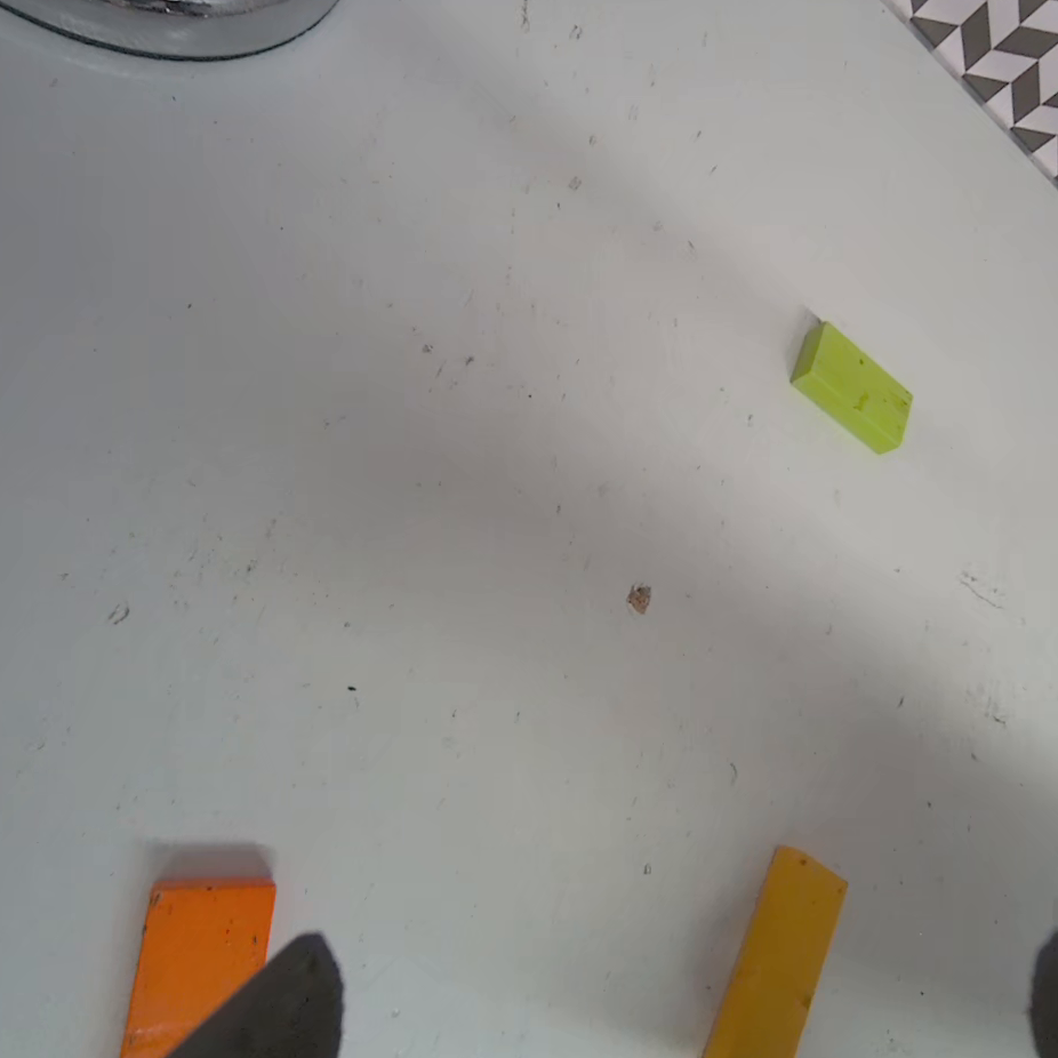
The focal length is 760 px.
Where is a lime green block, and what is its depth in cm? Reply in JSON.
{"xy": [857, 393], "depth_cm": 36.4}
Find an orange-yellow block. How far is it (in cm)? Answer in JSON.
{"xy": [759, 1026], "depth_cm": 27.9}
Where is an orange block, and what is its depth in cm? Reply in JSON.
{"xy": [210, 921], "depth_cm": 20.3}
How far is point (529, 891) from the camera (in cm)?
25.8
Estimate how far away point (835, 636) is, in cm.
34.7
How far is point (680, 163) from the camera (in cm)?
35.5
